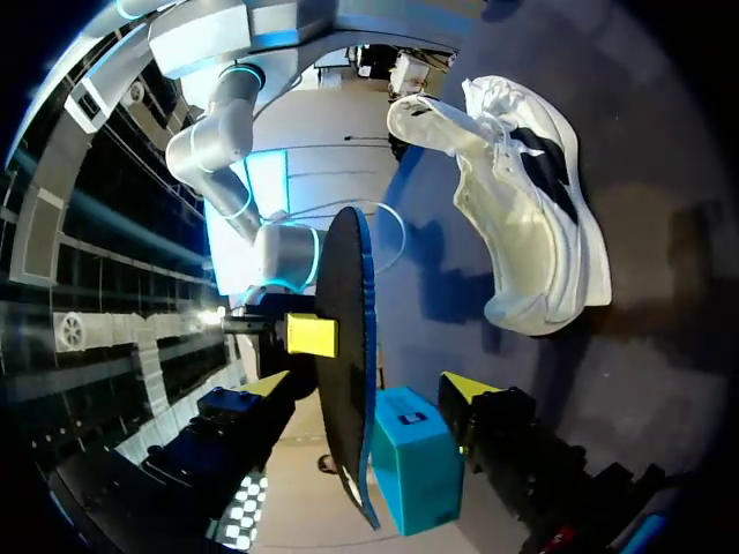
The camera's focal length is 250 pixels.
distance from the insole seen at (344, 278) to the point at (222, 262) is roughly 184.5 cm
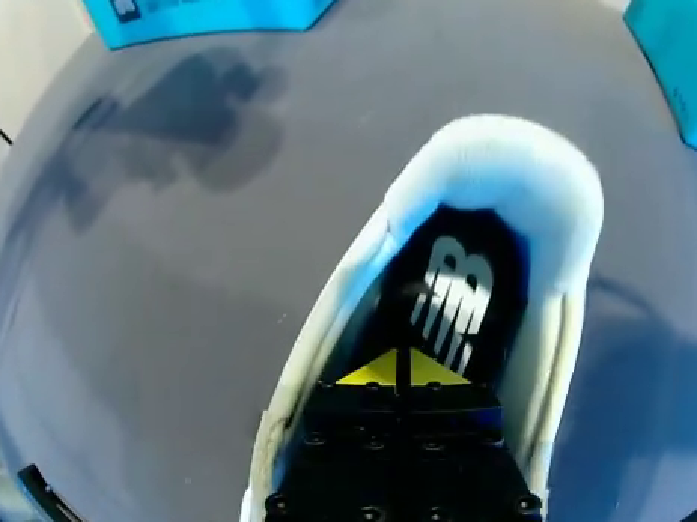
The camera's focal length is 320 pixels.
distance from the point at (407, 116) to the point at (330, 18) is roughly 15.8 cm
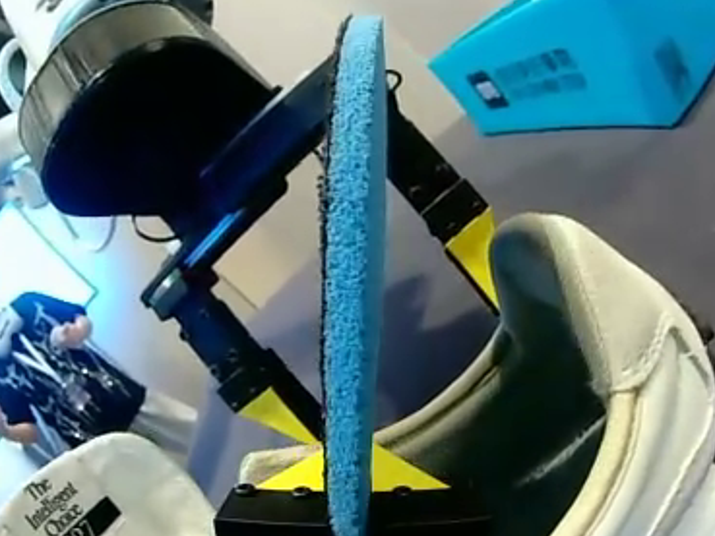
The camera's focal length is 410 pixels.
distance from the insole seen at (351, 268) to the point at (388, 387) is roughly 25.7 cm
